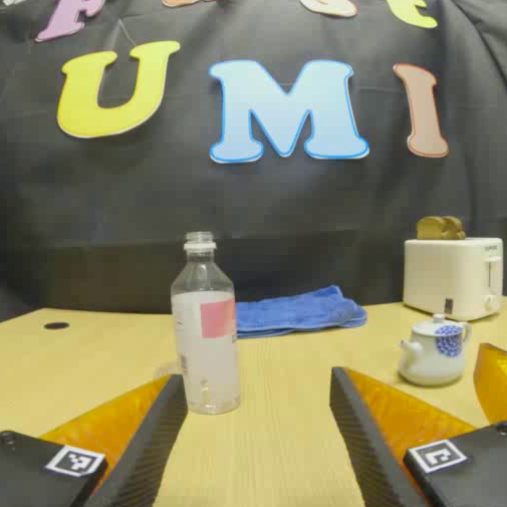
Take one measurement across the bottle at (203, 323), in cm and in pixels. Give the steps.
Real size ≈ 5.7 cm
Edge pixels: (175, 325), (235, 321)
Apparent size = √((235 − 175)² + (325 − 321)²) = 60 px
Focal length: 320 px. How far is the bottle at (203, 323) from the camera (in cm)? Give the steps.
Depth = focal length × real size / apparent size = 320 × 5.7 / 60 = 30.4 cm
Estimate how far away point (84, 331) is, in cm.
55.6
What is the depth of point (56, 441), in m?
0.07
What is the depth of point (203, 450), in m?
0.21
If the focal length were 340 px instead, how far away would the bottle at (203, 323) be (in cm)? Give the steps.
Depth = focal length × real size / apparent size = 340 × 5.7 / 60 = 32.3 cm
